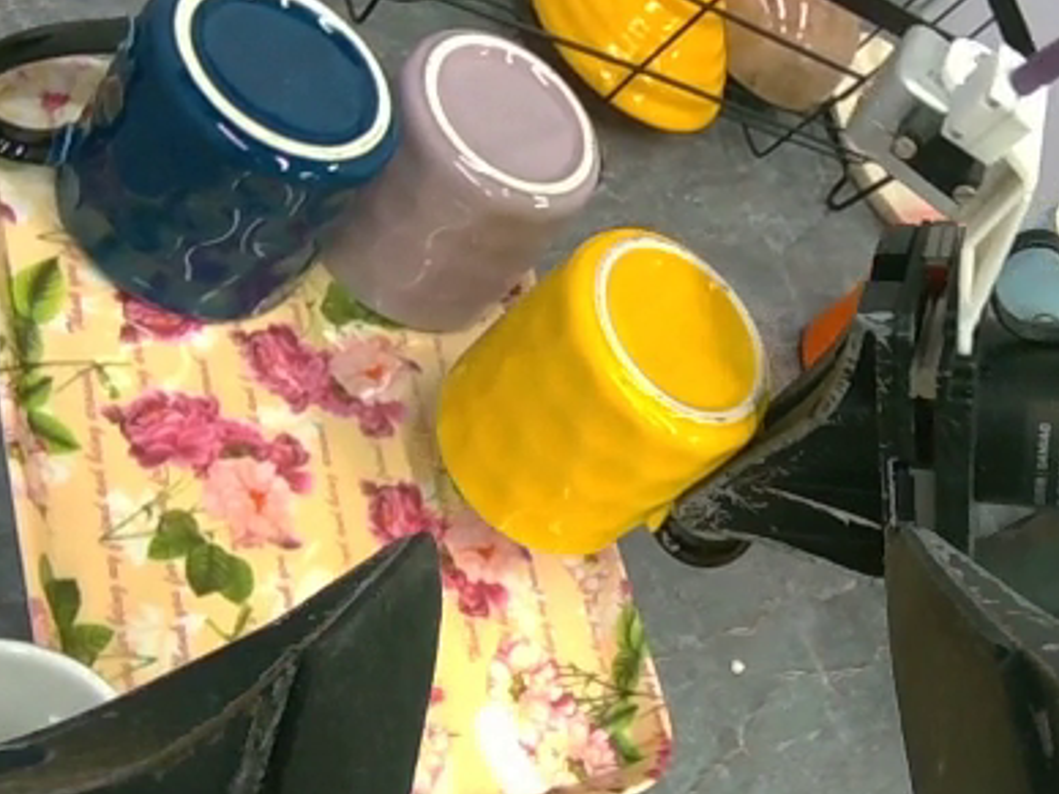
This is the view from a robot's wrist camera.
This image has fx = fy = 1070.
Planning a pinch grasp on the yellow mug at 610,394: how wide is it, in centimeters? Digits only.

7.9

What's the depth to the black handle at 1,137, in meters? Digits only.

0.333

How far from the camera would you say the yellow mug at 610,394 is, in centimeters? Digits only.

31.6

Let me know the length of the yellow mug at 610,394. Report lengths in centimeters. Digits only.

11.4

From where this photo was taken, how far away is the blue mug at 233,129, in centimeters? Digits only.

30.7

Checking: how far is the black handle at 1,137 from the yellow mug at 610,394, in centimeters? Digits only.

21.0

